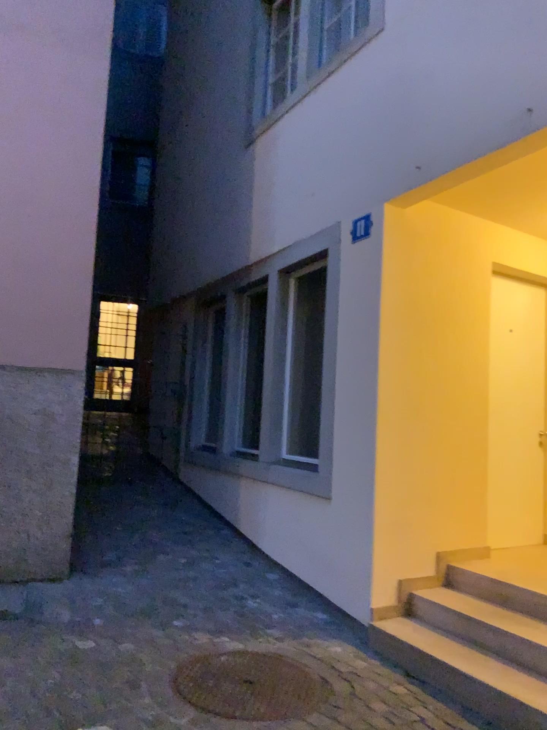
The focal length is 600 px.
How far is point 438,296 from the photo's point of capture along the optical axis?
13.0ft

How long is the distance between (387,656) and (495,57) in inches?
121

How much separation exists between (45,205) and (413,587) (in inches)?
139

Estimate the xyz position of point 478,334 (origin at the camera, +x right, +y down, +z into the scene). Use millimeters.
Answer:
(1457, -165, 4254)

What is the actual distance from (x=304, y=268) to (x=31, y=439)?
232cm

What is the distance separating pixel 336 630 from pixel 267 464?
5.05 feet

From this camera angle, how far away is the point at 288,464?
14.9 feet

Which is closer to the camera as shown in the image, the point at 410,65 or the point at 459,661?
the point at 459,661

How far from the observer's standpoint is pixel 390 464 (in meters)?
3.63

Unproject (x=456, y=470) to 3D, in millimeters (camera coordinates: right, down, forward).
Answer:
(1212, 749, 3980)

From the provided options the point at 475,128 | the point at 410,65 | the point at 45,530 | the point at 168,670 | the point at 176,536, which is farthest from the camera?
the point at 176,536

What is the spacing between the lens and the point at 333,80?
14.3ft

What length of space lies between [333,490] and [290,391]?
3.61 ft

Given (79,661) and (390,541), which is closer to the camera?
(79,661)

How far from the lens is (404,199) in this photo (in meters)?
3.69

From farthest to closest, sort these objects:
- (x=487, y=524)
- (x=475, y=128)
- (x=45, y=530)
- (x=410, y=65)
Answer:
(x=487, y=524) > (x=45, y=530) > (x=410, y=65) > (x=475, y=128)

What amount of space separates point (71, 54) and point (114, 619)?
391cm

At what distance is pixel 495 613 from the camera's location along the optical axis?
126 inches

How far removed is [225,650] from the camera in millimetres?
3086

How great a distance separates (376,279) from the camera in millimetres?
3703

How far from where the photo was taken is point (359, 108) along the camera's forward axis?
3992 mm

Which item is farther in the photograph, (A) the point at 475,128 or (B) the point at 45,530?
(B) the point at 45,530

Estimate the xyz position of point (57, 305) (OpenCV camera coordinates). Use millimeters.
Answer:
(-1523, -367, 4258)
